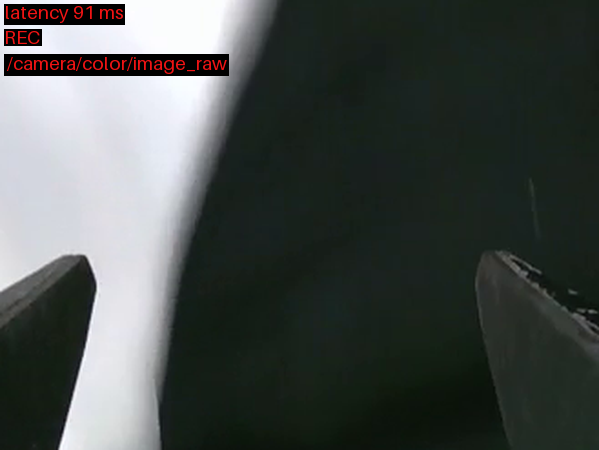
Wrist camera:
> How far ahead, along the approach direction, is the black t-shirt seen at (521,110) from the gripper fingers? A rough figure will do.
83 millimetres.
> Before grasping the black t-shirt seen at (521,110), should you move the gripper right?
Yes.
